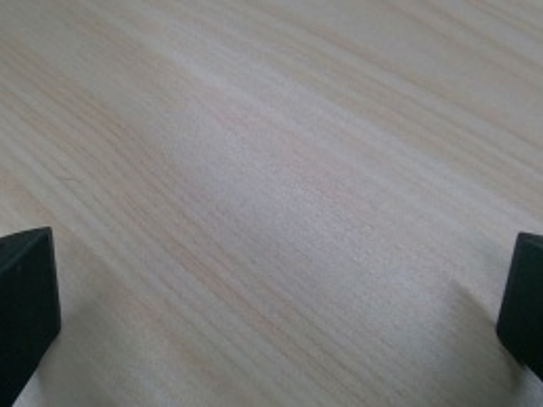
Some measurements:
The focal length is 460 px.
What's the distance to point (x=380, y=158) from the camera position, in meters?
That's 0.121 meters.
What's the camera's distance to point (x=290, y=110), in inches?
Looks like 5.0 inches.
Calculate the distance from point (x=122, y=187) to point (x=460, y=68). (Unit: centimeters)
It comes to 10.2 centimeters.
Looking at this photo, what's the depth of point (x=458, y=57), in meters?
It's about 0.140 meters away.
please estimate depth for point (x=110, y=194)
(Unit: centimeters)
Roughly 11.0 centimeters from the viewpoint.
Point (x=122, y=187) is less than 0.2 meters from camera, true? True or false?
True.
